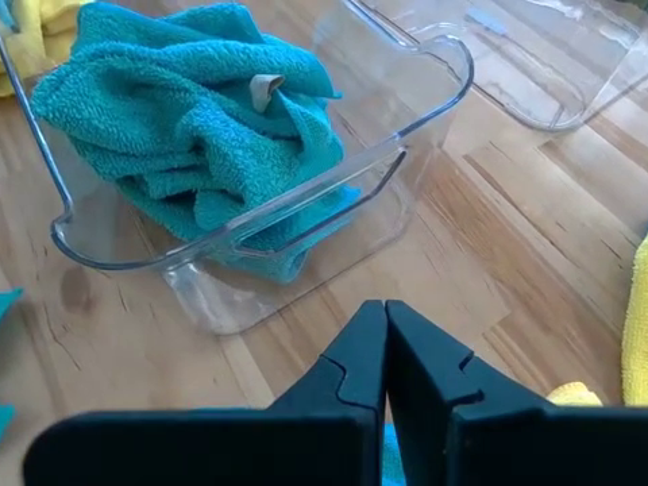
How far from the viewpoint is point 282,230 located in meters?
0.21

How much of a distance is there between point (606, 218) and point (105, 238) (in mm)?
305

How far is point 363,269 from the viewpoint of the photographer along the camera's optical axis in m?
0.25

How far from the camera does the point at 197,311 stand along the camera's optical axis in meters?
0.24

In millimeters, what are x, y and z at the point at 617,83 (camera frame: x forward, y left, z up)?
(312, -218, 119)

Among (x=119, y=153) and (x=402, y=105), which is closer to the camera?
(x=119, y=153)

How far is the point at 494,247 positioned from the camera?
25.2 centimetres

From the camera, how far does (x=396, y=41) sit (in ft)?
1.14

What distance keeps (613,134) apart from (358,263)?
201 millimetres

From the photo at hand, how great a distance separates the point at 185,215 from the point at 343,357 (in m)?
0.19

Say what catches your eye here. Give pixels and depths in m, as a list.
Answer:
- turquoise towel (197, 114): 0.218 m

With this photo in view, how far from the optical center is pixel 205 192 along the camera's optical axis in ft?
0.75

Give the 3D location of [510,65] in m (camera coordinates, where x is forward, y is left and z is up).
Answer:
(0.327, -0.143, 0.136)

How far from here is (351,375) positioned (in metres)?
0.07

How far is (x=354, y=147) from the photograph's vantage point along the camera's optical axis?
29.6cm

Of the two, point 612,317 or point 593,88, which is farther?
point 593,88

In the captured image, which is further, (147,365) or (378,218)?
(378,218)

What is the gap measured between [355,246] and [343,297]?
3.3 cm
